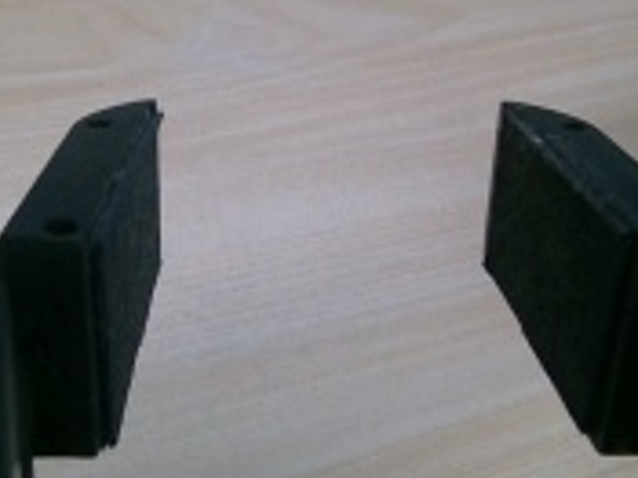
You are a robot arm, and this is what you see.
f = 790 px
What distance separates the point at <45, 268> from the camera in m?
0.076m
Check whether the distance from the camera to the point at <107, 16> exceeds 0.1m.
Yep
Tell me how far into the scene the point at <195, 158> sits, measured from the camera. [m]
0.216m
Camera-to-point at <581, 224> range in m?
0.089m
